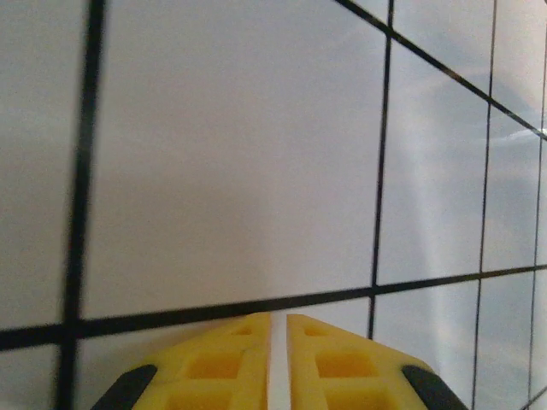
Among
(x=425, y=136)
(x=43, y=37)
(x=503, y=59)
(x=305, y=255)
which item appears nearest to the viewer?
(x=43, y=37)

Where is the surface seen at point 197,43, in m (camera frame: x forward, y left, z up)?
(0.082, 0.018, 0.040)

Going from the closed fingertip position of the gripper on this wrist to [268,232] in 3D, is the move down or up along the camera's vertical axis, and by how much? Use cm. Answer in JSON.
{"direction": "up", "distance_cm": 2.7}

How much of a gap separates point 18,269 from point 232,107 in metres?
0.06

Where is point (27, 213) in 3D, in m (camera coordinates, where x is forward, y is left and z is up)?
(0.063, 0.046, -0.001)

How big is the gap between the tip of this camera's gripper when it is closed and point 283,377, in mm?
19

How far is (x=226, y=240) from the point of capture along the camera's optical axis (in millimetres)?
89

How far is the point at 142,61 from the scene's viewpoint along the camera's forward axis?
0.244 ft

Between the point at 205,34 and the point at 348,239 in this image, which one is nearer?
the point at 205,34

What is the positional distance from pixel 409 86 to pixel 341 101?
0.145ft

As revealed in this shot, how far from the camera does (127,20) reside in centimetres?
7.2

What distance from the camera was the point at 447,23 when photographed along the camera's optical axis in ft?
0.52

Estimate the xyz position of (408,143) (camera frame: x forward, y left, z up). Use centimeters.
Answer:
(14.0, -5.7, 2.6)

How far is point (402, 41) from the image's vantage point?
13.6 centimetres

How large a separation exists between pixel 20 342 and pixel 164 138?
4.9cm

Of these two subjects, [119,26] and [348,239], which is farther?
[348,239]

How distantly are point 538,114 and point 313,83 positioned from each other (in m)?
0.23

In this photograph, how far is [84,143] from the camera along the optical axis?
0.07m

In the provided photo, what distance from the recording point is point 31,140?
0.06m

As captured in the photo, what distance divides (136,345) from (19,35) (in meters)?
0.07

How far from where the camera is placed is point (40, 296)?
64mm

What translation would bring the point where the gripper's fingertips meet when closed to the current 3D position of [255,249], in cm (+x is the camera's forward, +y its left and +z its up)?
(0.1, 0.6, 2.2)

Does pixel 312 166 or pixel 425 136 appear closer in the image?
pixel 312 166

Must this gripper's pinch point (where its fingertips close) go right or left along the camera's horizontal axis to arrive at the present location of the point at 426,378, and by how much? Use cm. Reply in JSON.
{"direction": "right", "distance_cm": 2.6}

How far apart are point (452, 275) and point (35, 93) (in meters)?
0.18

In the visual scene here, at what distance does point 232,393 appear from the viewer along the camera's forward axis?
0.191 feet

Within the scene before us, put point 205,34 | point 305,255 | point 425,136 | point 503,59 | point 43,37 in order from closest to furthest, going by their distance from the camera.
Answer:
point 43,37 < point 205,34 < point 305,255 < point 425,136 < point 503,59
